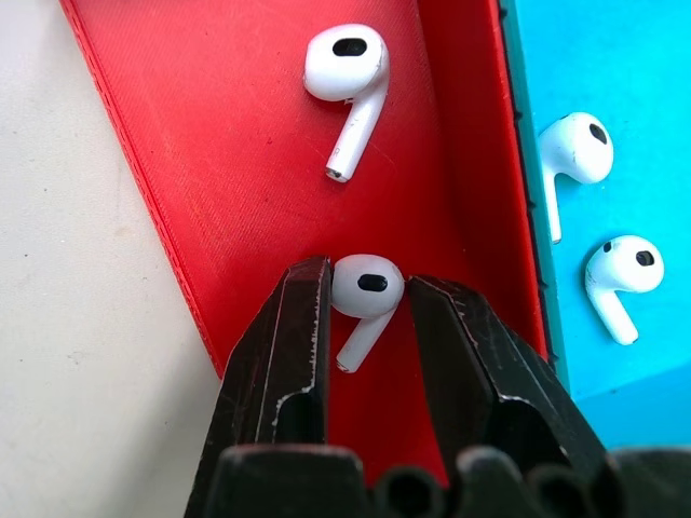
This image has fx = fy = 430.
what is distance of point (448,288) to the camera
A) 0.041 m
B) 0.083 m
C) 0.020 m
B

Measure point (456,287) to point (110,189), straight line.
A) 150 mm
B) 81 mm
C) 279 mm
B

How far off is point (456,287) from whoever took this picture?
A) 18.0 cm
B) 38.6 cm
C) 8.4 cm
C

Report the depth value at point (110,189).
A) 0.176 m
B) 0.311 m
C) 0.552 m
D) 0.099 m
D

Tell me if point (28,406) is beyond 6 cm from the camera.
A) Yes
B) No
A

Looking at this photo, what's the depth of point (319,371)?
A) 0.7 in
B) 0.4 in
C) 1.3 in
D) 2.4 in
D

